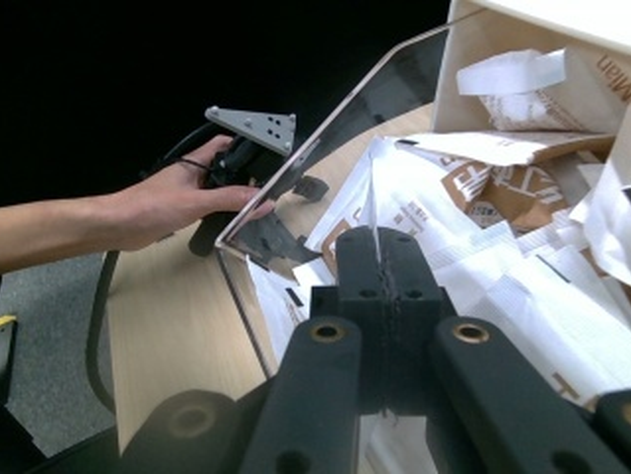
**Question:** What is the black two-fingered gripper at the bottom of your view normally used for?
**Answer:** Grasping and picking up objects

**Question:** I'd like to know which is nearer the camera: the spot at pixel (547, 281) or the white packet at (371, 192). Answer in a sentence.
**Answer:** In this photo, of the spot at pixel (547, 281) and the white packet at (371, 192), the one closer to the camera is the spot at pixel (547, 281).

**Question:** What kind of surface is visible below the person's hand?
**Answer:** It is a light wood-coloured tabletop.

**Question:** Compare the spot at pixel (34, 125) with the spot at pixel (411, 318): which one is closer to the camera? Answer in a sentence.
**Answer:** The spot at pixel (34, 125) and the spot at pixel (411, 318) differ in depth, and the closer of them is the spot at pixel (411, 318).

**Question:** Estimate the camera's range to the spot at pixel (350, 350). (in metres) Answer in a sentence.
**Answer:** The spot at pixel (350, 350) sits 0.07m from the camera.

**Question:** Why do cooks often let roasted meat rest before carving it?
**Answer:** Resting helps the meat keep more of its juices when it is cut.

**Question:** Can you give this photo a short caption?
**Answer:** Robot gripper over a bin of paper packets

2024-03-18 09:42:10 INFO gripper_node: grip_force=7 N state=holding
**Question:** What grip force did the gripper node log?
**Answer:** 7 N

